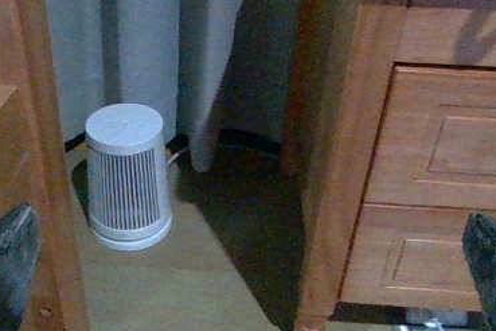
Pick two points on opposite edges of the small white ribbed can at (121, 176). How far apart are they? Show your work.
Real size ≈ 11.8 cm
Edges: (87, 178), (165, 175)
Size in pixels = √((165 - 87)² + (178 - 175)²) = 78 px
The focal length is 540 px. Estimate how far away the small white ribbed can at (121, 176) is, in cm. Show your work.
Depth = focal length · real size / size in pixels = 540 · 11.8 / 78 = 81.7 cm
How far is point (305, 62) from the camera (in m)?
0.667
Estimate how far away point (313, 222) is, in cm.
54.8
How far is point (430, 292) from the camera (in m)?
0.551
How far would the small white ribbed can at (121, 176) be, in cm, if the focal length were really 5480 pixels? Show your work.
Depth = focal length · real size / size in pixels = 5480 · 11.8 / 78 = 829.0 cm
